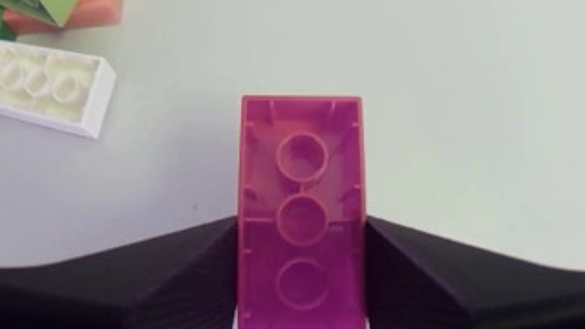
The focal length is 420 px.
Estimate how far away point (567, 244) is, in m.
0.181
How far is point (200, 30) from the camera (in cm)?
19.3
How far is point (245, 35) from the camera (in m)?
0.195
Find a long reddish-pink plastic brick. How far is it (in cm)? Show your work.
Pixel: (298, 181)
Opposite edges: (236, 219), (364, 219)
Size in pixels = 364 - 236 = 128 px
Actual size ≈ 3.4 cm
Distance = focal length * actual size / size in pixels = 420 * 3.4 / 128 = 11.2 cm
